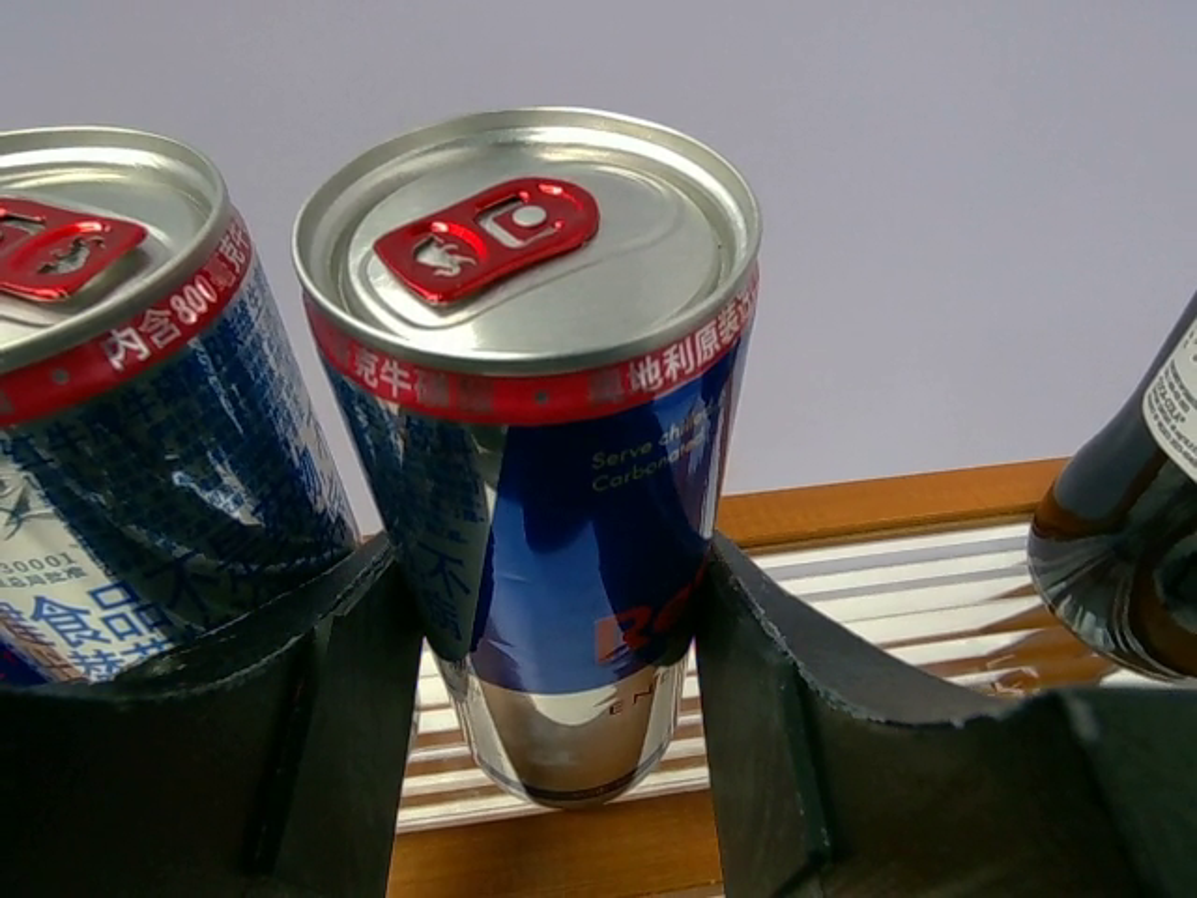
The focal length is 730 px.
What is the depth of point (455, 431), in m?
0.08
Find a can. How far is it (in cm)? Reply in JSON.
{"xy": [530, 279], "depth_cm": 8.4}
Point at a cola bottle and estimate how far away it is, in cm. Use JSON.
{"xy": [1111, 547], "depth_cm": 17.6}
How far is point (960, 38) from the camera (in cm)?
30.5
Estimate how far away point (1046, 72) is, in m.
0.32
